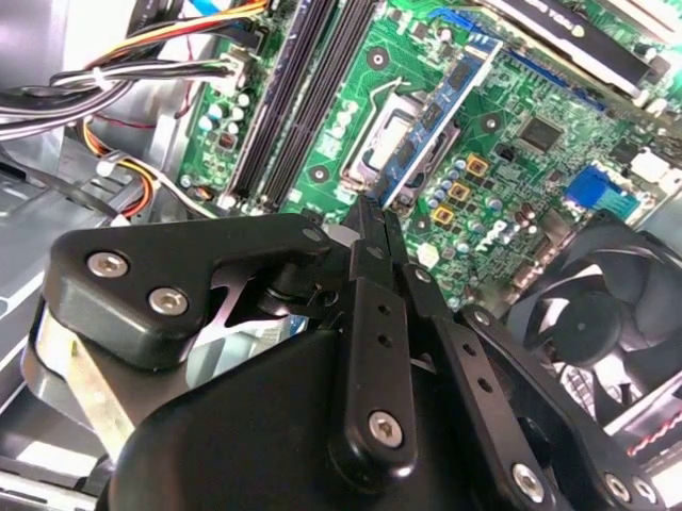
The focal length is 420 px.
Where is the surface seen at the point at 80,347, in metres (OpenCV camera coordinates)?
(-0.044, 0.016, 0.072)

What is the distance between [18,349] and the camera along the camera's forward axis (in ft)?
0.640

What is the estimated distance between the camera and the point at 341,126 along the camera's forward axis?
24.8 cm

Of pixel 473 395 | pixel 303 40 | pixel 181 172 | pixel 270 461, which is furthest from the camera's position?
pixel 181 172

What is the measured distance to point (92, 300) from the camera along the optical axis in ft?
0.225

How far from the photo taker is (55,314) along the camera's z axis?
0.238ft

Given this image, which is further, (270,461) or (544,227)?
(544,227)

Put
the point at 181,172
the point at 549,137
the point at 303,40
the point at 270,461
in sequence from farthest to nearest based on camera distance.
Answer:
1. the point at 181,172
2. the point at 549,137
3. the point at 303,40
4. the point at 270,461

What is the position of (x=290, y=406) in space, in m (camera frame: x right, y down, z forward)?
(-0.008, 0.026, 0.070)

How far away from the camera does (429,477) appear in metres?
0.070

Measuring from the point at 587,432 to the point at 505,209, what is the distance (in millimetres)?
201

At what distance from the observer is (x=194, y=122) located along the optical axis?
0.829 ft

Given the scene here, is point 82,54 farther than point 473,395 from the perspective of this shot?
Yes

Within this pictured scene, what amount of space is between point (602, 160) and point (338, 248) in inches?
8.19

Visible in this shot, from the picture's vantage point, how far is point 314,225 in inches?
4.90

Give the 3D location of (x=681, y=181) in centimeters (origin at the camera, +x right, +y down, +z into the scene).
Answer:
(18.2, -3.8, 22.2)

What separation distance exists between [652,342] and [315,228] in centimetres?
14.8

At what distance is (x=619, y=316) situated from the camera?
18.3 centimetres

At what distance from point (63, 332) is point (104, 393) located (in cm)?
1.4

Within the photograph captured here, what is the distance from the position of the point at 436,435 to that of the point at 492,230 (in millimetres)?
225

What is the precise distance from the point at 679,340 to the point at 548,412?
3.88 inches

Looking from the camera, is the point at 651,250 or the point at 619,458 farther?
the point at 651,250

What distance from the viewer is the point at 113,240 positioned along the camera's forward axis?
80mm
